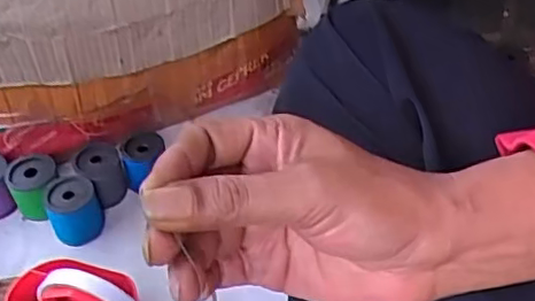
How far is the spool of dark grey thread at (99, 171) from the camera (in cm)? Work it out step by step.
Opposite edges: (84, 146), (124, 197)
Actual size: about 6.2 cm
Apparent size = sqrt((124 - 84)^2 + (197 - 146)^2) = 65 px
Focal length: about 650 px
Distance from the camera = focal length * actual size / apparent size = 650 * 6.2 / 65 = 62.0 cm
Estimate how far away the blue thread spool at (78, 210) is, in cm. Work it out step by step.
Opposite edges: (74, 175), (74, 246)
Actual size: about 6.6 cm
Apparent size = 246 - 175 = 71 px
Distance from the camera = focal length * actual size / apparent size = 650 * 6.6 / 71 = 60.4 cm
